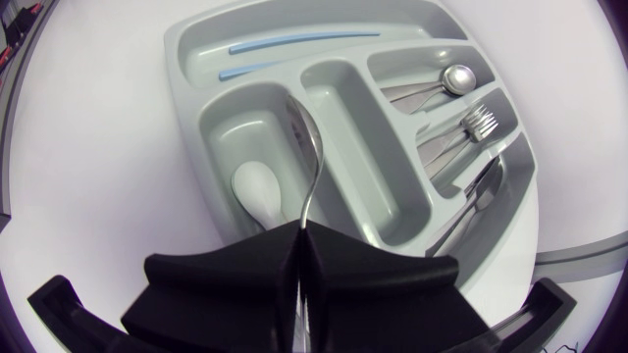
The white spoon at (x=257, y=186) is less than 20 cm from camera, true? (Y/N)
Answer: Y.
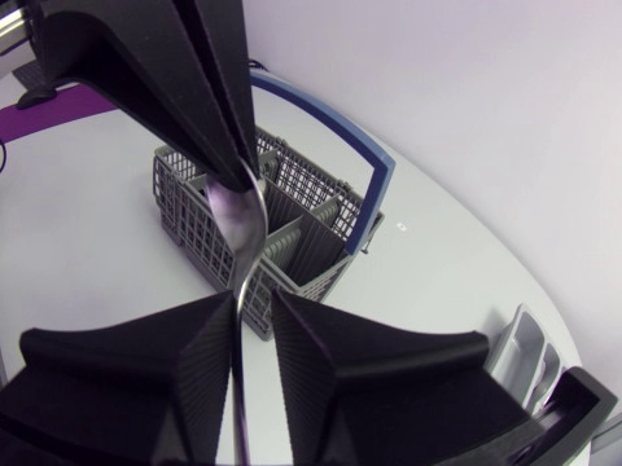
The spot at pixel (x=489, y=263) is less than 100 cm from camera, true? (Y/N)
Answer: Y.
